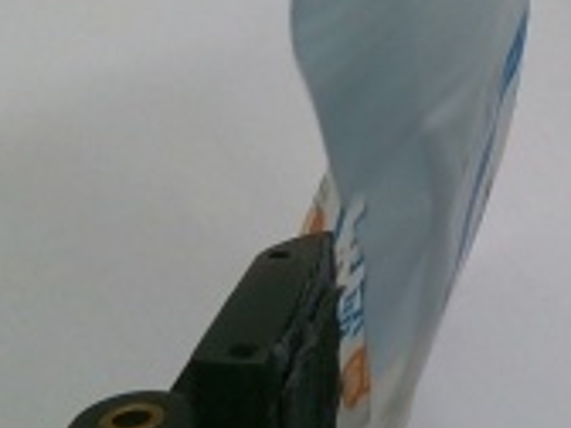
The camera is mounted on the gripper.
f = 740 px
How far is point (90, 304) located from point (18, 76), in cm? 9.2cm.
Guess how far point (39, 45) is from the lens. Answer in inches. 11.4in.
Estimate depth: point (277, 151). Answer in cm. 27.4cm.
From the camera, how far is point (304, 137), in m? 0.279m.
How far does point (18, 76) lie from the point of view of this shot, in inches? 11.1in.
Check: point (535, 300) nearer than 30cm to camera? Yes.
